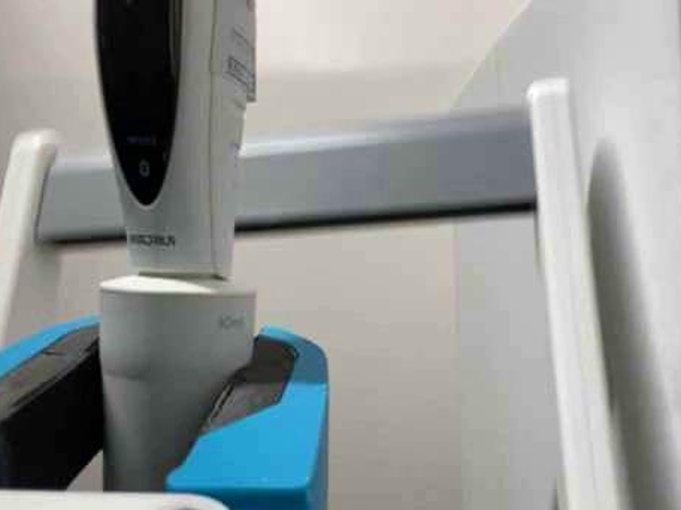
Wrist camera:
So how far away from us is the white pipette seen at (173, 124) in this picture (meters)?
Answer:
0.112 m
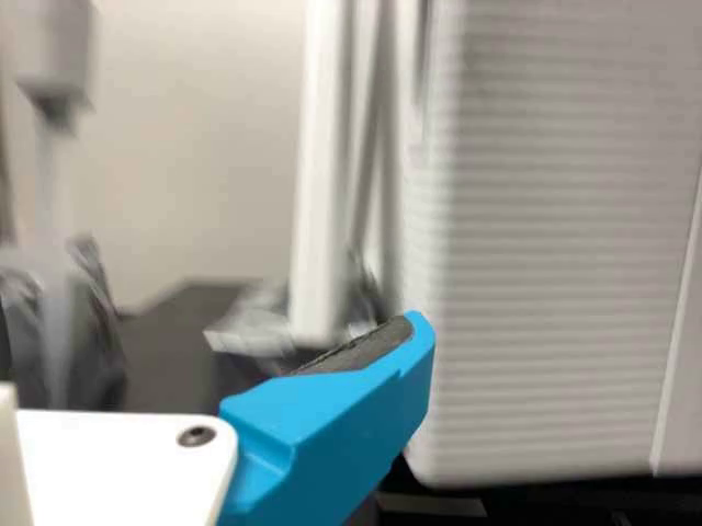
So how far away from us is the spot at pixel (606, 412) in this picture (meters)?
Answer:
0.239 m
